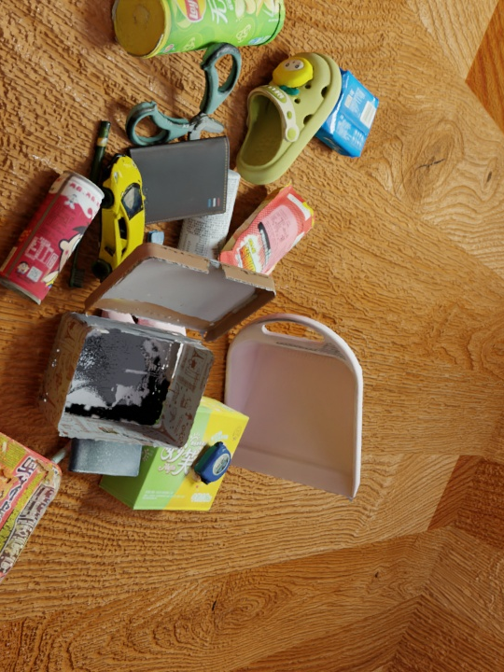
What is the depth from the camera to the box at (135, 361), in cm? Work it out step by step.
Edges: (186, 252), (73, 438)
Real size parallel to the image plane ~ 24.5 cm
Size in the image = sqrt((186 - 73)**2 + (438 - 252)**2) = 218 px
Focal length ~ 860 px
Distance from the camera = focal length * real size / size in the image = 860 * 24.5 / 218 = 96.7 cm
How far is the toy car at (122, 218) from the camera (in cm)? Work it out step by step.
Edges: (117, 155), (103, 280)
Real size parallel to the image plane ~ 13.9 cm
Size in the image = sqrt((117 - 103)**2 + (280 - 155)**2) = 126 px
Distance from the camera = focal length * real size / size in the image = 860 * 13.9 / 126 = 94.9 cm
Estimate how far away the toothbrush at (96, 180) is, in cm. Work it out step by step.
Edges: (104, 120), (74, 288)
Real size parallel to the image plane ~ 18.6 cm
Size in the image = sqrt((104 - 74)**2 + (288 - 120)**2) = 171 px
Distance from the camera = focal length * real size / size in the image = 860 * 18.6 / 171 = 93.5 cm
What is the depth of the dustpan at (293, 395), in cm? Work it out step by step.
Edges: (295, 314), (295, 482)
Real size parallel to the image plane ~ 25.0 cm
Size in the image = 482 - 314 = 168 px
Distance from the camera = focal length * real size / size in the image = 860 * 25.0 / 168 = 128.0 cm
